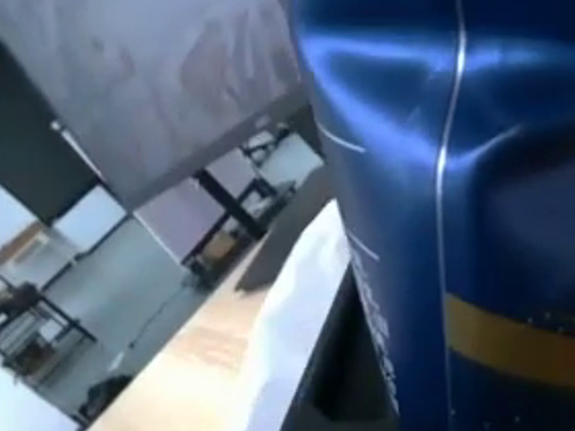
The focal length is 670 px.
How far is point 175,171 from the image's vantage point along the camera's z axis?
649mm

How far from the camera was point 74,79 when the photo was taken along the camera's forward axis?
672mm

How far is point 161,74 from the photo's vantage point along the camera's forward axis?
60.0cm

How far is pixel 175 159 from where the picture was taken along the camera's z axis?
639mm

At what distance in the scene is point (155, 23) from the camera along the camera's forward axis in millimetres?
577

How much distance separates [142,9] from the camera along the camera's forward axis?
0.58 metres

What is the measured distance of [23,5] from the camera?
659mm

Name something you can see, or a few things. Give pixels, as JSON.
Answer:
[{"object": "blue pouch", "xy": [493, 142]}]

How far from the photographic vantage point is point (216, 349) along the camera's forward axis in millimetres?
570
